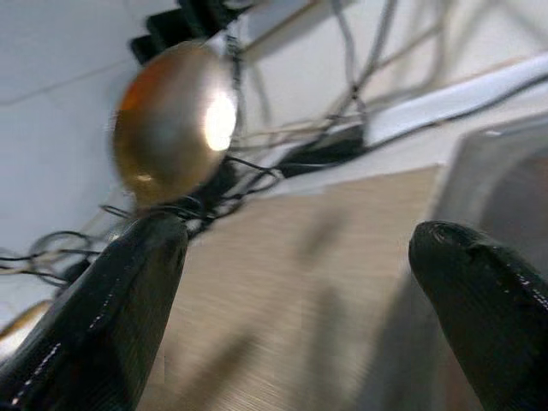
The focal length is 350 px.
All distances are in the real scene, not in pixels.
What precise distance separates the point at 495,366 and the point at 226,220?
0.46 m

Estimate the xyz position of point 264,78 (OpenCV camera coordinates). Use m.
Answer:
(-0.017, -0.192, 0.540)

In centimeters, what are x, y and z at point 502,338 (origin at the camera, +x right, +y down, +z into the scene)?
(4.5, 2.7, 6.7)

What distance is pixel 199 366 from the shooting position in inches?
10.17

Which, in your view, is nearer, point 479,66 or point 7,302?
point 479,66

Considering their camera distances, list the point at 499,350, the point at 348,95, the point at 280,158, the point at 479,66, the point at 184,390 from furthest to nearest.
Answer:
the point at 280,158 → the point at 348,95 → the point at 479,66 → the point at 184,390 → the point at 499,350

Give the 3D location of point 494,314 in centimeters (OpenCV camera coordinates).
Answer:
(4.4, 2.3, 6.8)

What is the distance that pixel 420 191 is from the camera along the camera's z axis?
1.033ft

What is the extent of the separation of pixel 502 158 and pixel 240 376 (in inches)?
11.04

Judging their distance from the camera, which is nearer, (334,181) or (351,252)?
(351,252)

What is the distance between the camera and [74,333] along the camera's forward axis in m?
0.05

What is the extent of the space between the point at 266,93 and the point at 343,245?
13.38 inches

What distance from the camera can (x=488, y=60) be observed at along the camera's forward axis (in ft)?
1.26

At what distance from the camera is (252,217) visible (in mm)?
471

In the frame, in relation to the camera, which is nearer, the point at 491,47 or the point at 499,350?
the point at 499,350

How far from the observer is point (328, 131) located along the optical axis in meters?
0.49

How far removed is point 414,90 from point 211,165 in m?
0.38

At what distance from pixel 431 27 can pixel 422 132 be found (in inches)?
4.65

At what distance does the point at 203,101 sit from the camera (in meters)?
0.15

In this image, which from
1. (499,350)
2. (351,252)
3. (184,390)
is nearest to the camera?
(499,350)

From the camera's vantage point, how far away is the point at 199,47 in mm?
145

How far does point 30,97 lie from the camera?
64.3cm

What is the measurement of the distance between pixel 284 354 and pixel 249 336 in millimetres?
44
